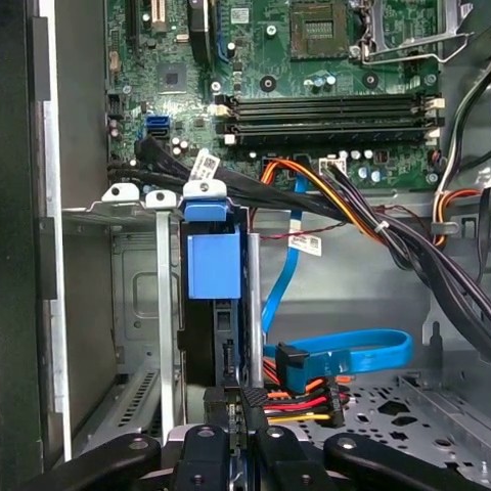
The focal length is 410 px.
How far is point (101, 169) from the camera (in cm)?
27.9
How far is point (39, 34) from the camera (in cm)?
15.4
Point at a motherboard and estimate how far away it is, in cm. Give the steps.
Pixel: (249, 81)
Opposite edges: (107, 95), (438, 95)
Apparent span = 438 - 107 = 331 px
Actual span ≈ 23.9 cm
Depth = focal length * actual span / apparent span = 410 * 23.9 / 331 = 29.6 cm
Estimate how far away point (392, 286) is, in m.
0.318
